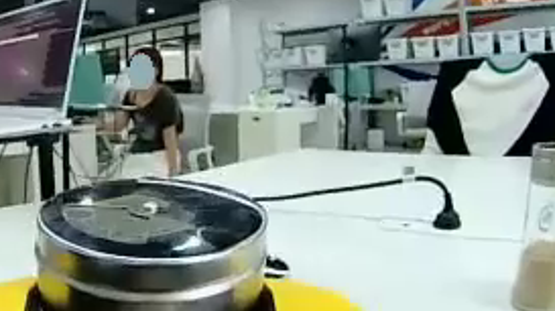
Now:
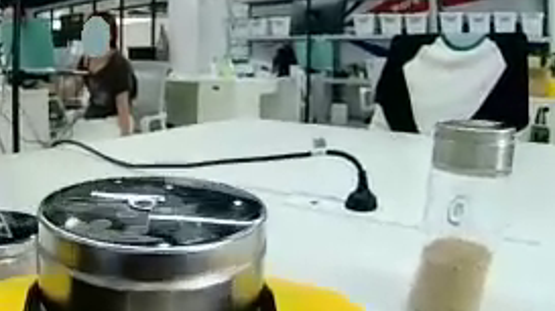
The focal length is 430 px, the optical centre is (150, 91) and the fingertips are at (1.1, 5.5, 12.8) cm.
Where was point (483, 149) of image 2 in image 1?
out of view
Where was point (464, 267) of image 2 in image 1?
out of view
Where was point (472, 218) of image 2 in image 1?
out of view
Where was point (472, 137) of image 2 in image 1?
out of view
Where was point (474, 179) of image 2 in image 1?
out of view
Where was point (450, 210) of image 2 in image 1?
[540, 218]
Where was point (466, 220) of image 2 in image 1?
[554, 226]
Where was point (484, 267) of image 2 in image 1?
out of view
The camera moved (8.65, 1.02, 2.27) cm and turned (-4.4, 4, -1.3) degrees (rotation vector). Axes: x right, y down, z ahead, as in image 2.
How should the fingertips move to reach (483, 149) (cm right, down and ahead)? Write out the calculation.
In image 1: out of view, so can't triangulate
Depth ≈ 17.5 cm
Right of the camera ≈ 17.6 cm
Down from the camera ≈ 3.1 cm
From the fingertips = (right, down, depth) − fingertips = (17.6, 3.1, 17.5) − (1.1, 5.5, 12.8) = (16.5, -2.4, 4.7) cm
Between the fingers? no
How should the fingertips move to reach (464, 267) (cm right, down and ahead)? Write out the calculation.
In image 1: out of view, so can't triangulate
Depth ≈ 17.9 cm
Right of the camera ≈ 17.7 cm
Down from the camera ≈ 9.9 cm
From the fingertips = (right, down, depth) − fingertips = (17.7, 9.9, 17.9) − (1.1, 5.5, 12.8) = (16.6, 4.4, 5.1) cm
Between the fingers? no
